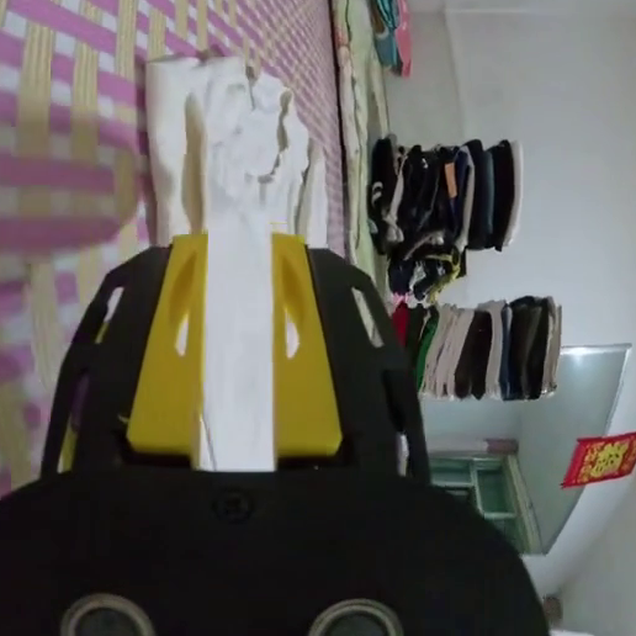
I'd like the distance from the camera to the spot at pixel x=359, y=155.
0.724 m
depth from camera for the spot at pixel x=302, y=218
0.435 m
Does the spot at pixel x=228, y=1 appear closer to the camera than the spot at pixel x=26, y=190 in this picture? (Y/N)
N
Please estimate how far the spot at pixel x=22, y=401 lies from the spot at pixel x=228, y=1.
0.326 m
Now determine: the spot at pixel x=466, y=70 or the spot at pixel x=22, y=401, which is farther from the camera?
the spot at pixel x=466, y=70
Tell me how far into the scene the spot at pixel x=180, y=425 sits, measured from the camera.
0.068 m
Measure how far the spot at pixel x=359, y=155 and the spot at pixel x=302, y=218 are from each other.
0.389 m
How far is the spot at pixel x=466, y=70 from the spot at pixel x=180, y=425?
2.182 m
